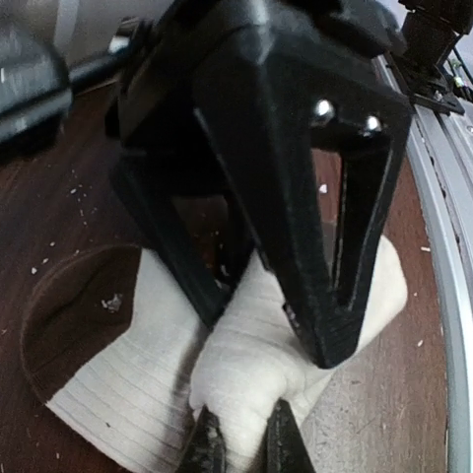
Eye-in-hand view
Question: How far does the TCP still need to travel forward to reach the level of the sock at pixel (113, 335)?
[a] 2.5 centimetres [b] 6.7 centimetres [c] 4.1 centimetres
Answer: a

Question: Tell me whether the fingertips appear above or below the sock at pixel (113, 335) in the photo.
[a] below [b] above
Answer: a

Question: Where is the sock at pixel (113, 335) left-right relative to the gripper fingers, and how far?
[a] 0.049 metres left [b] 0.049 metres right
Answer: a

